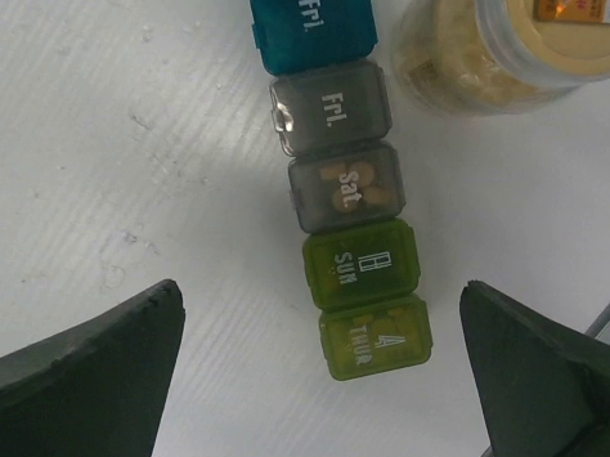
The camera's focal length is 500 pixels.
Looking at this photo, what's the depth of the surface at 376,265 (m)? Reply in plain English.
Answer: In this image, the depth of the surface at 376,265 is roughly 0.181 m.
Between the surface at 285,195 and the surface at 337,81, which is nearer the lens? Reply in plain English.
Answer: Between the surface at 337,81 and the surface at 285,195, the one more in the foreground is the surface at 337,81.
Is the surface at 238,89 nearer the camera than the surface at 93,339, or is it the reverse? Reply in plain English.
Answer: Between the surface at 93,339 and the surface at 238,89, the nearer to the camera turns out to be the surface at 93,339.
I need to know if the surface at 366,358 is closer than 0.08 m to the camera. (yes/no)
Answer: no
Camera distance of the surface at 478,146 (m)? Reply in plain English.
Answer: By my estimate, the surface at 478,146 is 0.197 m from the camera.
